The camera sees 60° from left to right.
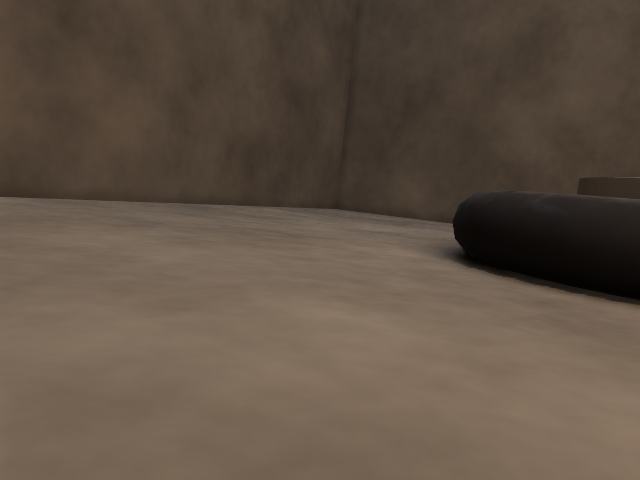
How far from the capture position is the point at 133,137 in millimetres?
1516

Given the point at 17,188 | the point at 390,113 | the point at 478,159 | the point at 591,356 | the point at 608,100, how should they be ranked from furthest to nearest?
the point at 390,113, the point at 478,159, the point at 608,100, the point at 17,188, the point at 591,356

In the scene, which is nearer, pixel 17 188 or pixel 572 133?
pixel 17 188

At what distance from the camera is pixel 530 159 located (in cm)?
217.3

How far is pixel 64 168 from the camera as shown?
1.347 m

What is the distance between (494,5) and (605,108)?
604mm

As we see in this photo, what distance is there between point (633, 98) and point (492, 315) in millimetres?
1894

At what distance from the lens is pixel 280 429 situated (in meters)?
0.215

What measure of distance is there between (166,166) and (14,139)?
1.523 ft

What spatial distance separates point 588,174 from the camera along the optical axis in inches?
81.69

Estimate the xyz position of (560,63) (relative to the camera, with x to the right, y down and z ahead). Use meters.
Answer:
(0.916, -0.672, 2.110)

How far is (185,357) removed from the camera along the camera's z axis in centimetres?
28.7

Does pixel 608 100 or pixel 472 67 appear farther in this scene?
pixel 472 67

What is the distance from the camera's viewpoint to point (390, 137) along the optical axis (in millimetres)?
2457

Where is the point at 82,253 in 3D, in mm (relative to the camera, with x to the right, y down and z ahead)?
(-248, 14, 579)

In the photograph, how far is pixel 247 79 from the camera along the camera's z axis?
1.907 metres

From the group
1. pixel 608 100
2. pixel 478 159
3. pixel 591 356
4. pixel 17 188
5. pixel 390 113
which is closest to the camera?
pixel 591 356

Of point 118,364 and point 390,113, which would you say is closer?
point 118,364

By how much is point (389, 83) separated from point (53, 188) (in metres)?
1.575

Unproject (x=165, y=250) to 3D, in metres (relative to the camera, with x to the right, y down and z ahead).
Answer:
(-0.185, 0.013, 0.665)

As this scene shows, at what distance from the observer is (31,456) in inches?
6.95

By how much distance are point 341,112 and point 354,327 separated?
2.231 m

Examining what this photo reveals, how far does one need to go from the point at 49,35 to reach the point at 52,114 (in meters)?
0.177
